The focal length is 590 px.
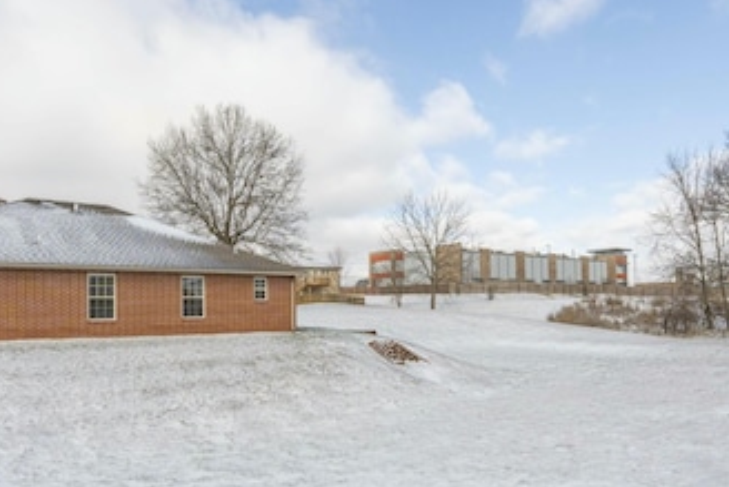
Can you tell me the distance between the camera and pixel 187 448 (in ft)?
33.1

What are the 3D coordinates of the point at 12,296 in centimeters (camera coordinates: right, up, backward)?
(-985, -155, -1642)

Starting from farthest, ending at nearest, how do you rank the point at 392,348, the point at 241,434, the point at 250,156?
1. the point at 250,156
2. the point at 392,348
3. the point at 241,434

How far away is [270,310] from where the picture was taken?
2111cm

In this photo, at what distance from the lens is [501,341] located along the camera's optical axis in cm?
2710

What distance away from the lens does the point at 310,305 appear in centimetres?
4076

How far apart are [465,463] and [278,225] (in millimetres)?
28849

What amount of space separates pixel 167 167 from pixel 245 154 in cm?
484

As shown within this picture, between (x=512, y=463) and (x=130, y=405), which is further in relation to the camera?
(x=130, y=405)

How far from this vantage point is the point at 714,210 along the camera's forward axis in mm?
28318

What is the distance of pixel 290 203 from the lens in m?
37.7

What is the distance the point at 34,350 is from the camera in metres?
15.1

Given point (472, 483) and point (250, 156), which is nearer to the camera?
point (472, 483)

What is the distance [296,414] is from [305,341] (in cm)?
665

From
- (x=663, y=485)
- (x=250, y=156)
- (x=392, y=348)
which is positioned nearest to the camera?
(x=663, y=485)

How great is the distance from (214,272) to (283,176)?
19.2 meters

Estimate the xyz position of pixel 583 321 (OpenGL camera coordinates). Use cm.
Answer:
(1329, -488, -3611)

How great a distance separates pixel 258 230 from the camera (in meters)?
36.9

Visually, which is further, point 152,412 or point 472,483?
point 152,412

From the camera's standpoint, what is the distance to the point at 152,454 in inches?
379

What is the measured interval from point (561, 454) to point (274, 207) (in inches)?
1161

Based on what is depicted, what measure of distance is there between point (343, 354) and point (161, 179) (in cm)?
2461

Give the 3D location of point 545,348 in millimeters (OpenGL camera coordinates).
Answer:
(7693, -4554, -25171)
